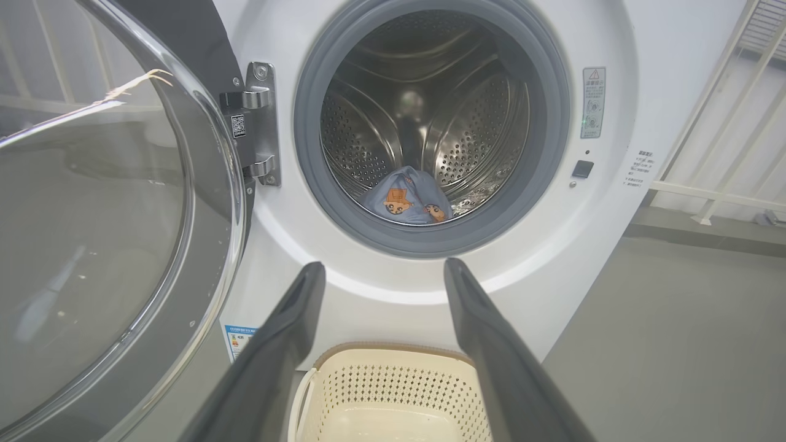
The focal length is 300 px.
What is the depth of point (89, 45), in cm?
14.4
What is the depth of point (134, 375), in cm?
20.0
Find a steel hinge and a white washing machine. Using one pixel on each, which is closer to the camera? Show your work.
Steel hinge: pixel (249, 105), depth ≈ 28.9 cm
White washing machine: pixel (557, 142), depth ≈ 34.6 cm
Comparison: 28.9 < 34.6
Closer: steel hinge
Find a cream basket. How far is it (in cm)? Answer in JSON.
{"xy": [383, 391], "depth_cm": 49.7}
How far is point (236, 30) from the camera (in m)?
0.268
